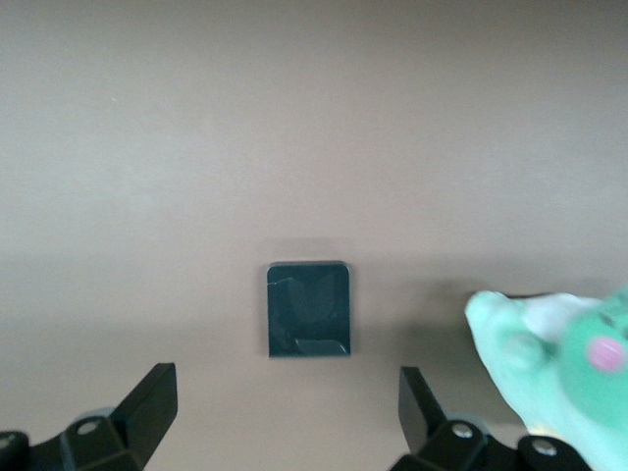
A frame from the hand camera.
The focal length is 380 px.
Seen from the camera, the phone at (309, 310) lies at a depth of 341 millimeters.
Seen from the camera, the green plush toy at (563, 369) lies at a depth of 226 millimeters.
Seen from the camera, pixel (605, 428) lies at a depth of 202 millimeters.
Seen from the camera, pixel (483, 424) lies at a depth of 355 millimeters.
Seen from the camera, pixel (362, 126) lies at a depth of 340 millimeters.
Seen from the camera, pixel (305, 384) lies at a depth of 350 millimeters.
